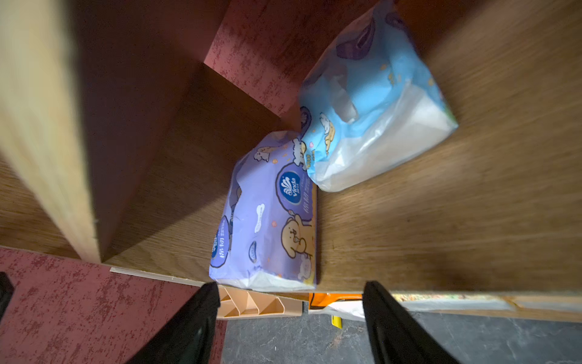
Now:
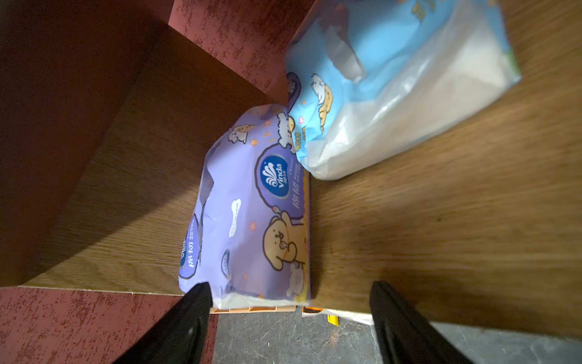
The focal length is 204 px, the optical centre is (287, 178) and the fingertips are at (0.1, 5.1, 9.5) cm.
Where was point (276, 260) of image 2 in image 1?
[290, 250]
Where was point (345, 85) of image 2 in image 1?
[342, 125]
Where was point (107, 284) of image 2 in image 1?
[157, 268]
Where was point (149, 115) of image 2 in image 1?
[188, 136]
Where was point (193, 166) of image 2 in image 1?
[221, 178]
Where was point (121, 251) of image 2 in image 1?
[166, 243]
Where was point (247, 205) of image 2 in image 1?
[270, 208]
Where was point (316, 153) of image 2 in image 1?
[322, 170]
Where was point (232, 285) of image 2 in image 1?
[259, 265]
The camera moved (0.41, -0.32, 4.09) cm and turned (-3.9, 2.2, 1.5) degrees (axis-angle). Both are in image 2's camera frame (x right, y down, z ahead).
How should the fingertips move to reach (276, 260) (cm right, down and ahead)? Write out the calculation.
Same point in image 1: (290, 250)
Lens distortion: small
With the camera's turn undone = (290, 250) rotated by (3.9, -2.2, -1.5) degrees = (284, 235)
Disparity in y = 235 - 260 = -25 px
Pixels from centre = 235 - 178 = 57 px
Depth = (focal length × move down - pixels from centre × move ahead) / disparity = (204 × (-0.32) - 57 × 4.09) / (-25) = (-65.28 - 233.13) / (-25) = -298.41 / (-25) = 11.9 cm
Right of the camera ≈ -0.7 cm
Down from the camera ≈ 4.5 cm
Offset = (right, down, depth) - fingertips = (-0.7, 4.5, 11.9) - (0.1, 5.1, 9.5) = (-0.8, -0.6, 2.4) cm
If I closed now, would that point be between the fingertips? no
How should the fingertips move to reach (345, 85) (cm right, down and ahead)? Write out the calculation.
Same point in image 1: (342, 125)
Lens distortion: small
With the camera's turn undone = (342, 125) rotated by (3.9, -2.2, -1.5) degrees = (333, 109)
Disparity in y = 109 - 85 = 24 px
Pixels from centre = 109 - 178 = -69 px
Depth = (focal length × move down - pixels from centre × move ahead) / disparity = (204 × (-0.32) - (-69) × 4.09) / 24 = (-65.28 - (-282.21)) / 24 = 216.93 / 24 = 9.0 cm
Right of the camera ≈ 2.6 cm
Down from the camera ≈ -3.9 cm
Offset = (right, down, depth) - fingertips = (2.6, -3.9, 9.0) - (0.1, 5.1, 9.5) = (2.5, -9.0, -0.5) cm
If I closed now, would that point be between the fingertips? no
